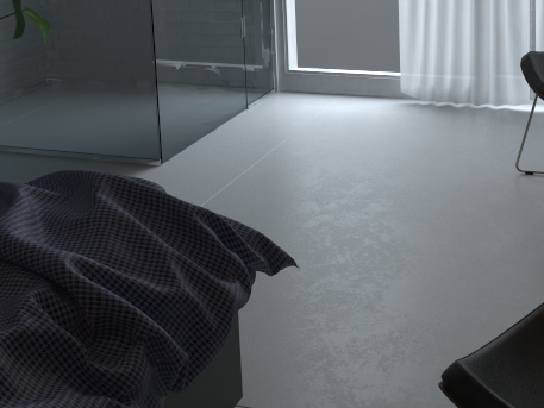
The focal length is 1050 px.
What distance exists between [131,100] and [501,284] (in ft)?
5.81

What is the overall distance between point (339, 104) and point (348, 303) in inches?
83.0

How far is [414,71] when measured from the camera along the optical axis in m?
4.86

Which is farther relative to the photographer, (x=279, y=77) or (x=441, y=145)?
(x=279, y=77)

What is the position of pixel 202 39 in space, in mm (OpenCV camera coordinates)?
(-295, -694, 4432)

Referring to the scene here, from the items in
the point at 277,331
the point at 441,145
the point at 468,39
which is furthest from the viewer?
the point at 468,39

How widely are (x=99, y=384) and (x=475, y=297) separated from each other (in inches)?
60.0

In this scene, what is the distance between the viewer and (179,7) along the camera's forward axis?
165 inches

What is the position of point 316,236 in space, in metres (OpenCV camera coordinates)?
(0.14, 0.10, 3.46)

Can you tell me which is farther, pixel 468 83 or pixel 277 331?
pixel 468 83

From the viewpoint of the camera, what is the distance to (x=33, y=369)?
1.66 metres

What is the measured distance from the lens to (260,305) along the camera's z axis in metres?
3.01

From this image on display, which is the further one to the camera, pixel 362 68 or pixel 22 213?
pixel 362 68

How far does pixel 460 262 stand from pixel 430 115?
160 cm

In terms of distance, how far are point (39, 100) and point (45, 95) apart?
0.04m

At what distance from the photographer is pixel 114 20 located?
4.08 meters

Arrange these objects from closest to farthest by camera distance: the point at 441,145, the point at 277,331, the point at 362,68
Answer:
the point at 277,331 → the point at 441,145 → the point at 362,68

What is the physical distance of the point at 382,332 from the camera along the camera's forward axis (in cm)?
282

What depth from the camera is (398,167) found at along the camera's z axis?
4.06 metres

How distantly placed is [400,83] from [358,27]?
0.34 metres

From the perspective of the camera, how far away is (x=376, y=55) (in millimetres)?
5041

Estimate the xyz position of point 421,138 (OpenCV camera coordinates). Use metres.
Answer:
(0.63, -0.27, 4.39)

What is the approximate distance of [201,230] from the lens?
2.02 metres
